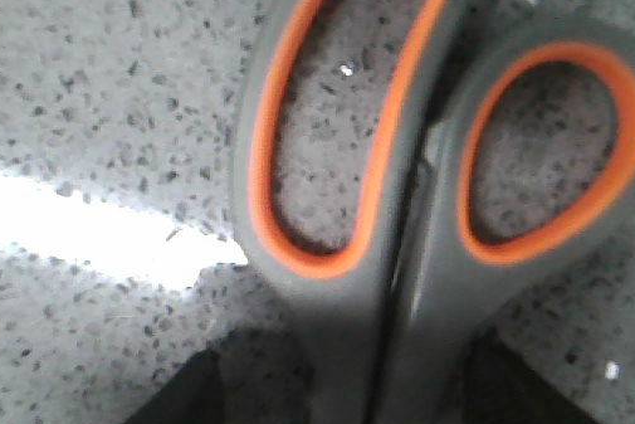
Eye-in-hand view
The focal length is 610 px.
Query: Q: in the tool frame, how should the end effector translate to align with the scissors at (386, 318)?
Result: 7 mm to the right / 12 mm up
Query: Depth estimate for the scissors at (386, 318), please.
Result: 119 mm
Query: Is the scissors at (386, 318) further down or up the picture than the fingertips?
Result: up
